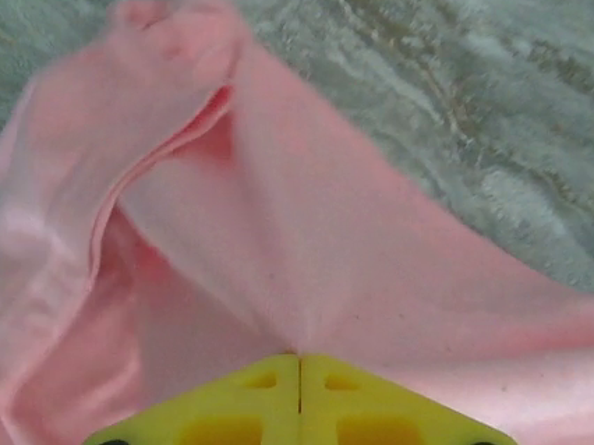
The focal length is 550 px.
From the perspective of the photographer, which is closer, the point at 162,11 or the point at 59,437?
the point at 59,437

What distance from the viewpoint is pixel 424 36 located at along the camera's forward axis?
36.0 centimetres

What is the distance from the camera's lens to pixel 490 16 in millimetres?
385

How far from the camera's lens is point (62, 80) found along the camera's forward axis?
9.98 inches

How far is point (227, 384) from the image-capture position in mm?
80

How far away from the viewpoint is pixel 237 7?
1.036 feet

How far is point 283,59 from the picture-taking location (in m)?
0.319

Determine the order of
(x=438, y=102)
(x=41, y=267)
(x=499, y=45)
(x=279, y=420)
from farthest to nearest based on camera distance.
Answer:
(x=499, y=45)
(x=438, y=102)
(x=41, y=267)
(x=279, y=420)

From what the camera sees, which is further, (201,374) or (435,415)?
(201,374)

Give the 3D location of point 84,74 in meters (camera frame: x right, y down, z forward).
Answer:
(-0.103, -0.072, 0.258)

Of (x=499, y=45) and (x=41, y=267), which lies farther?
(x=499, y=45)

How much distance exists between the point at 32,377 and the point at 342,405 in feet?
0.651

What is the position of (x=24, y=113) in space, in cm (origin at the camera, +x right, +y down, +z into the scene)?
(-12.5, -5.0, 24.5)

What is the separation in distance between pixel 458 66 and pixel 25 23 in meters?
0.266

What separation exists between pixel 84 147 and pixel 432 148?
20.9 cm

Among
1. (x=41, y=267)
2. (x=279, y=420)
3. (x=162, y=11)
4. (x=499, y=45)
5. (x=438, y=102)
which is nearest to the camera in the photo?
(x=279, y=420)

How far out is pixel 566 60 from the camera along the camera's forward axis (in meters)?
0.402

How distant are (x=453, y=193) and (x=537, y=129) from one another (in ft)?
0.299

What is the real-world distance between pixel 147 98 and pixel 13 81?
0.234ft

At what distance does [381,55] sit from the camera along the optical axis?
1.132ft

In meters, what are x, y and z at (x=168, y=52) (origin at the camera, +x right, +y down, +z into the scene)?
(-0.067, -0.088, 0.276)

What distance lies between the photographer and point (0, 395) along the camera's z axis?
0.726 ft

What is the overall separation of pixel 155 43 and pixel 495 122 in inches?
8.97
